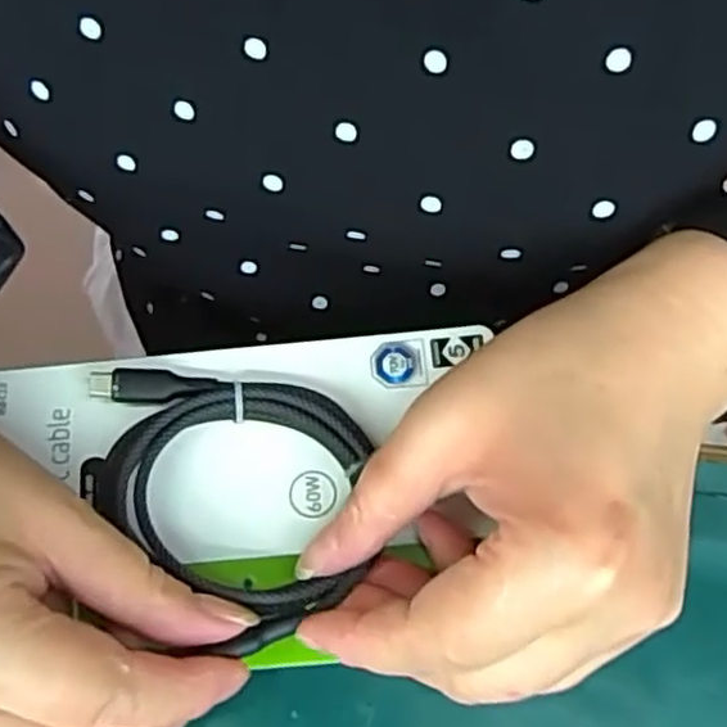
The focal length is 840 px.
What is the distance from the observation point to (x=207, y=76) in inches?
8.49

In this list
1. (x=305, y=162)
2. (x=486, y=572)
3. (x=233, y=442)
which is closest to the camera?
(x=486, y=572)

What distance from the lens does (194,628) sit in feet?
0.725

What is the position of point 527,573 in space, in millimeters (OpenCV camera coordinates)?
(35, 45, 183)

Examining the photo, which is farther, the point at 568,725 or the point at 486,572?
the point at 568,725

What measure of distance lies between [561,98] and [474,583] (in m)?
0.116

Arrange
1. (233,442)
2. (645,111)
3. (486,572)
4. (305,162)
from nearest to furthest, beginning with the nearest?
(486,572)
(645,111)
(305,162)
(233,442)

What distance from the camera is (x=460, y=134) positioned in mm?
215

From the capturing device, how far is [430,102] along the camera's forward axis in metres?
0.210

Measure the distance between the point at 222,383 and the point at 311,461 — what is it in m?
0.037

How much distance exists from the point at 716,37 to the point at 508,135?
0.050 meters

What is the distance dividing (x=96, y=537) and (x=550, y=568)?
114mm

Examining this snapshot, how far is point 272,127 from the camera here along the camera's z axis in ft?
0.734

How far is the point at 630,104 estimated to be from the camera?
0.209 metres

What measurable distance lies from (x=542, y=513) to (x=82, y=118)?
0.544 feet

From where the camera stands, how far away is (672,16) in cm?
19.5

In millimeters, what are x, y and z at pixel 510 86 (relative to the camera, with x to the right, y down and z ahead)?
(35, -66, 204)

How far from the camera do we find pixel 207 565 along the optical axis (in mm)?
253

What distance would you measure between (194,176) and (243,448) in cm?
8.5

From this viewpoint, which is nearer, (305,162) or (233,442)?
(305,162)

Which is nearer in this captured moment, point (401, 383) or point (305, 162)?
point (305, 162)

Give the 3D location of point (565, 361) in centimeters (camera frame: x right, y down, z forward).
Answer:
(4.9, 0.0, 20.9)

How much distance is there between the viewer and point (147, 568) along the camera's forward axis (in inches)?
8.64
